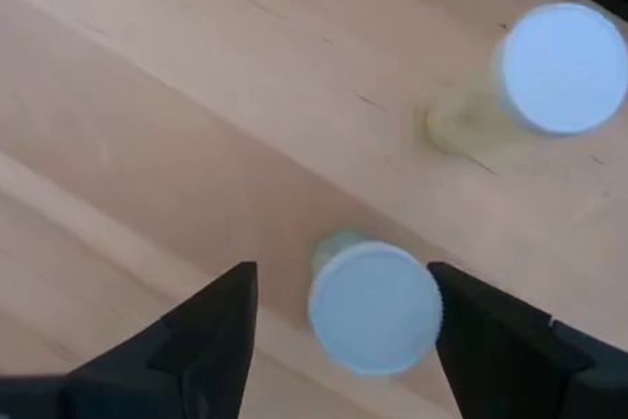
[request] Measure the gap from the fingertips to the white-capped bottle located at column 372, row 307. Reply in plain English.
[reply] I'd put it at 0.025 m.
